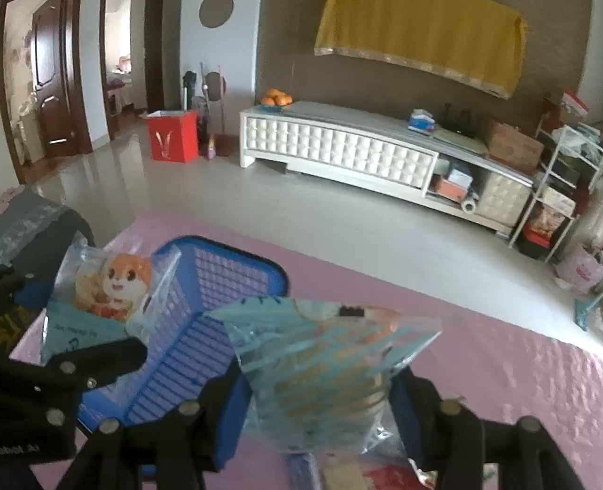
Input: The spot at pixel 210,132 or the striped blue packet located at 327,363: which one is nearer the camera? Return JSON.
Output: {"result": "striped blue packet located at 327,363"}
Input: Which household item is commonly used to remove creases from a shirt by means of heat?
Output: A clothes iron
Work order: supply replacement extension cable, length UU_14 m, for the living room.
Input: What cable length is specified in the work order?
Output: The specified cable length is UU_14 m.
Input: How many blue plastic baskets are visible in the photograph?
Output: One basket
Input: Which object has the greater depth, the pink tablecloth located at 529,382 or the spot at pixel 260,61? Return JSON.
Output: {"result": "spot at pixel 260,61"}
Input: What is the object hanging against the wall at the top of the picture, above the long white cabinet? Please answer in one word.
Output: Cloth
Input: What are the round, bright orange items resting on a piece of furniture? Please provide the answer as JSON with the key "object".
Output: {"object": "fruit"}
